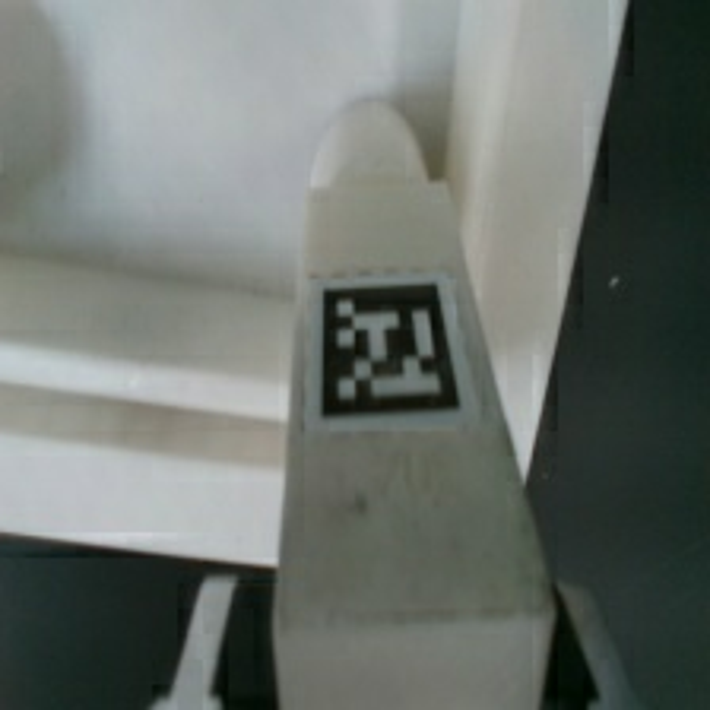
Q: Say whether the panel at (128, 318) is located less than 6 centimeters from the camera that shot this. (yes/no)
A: No.
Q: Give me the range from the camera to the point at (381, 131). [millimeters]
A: Roughly 122 millimeters.
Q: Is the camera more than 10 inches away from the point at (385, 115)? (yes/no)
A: No.
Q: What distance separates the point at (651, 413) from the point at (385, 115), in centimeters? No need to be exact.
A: Roughly 11 centimeters.
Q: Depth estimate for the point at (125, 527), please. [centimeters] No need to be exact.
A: Roughly 14 centimeters.
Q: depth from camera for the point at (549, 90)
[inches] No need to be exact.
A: Roughly 4 inches.
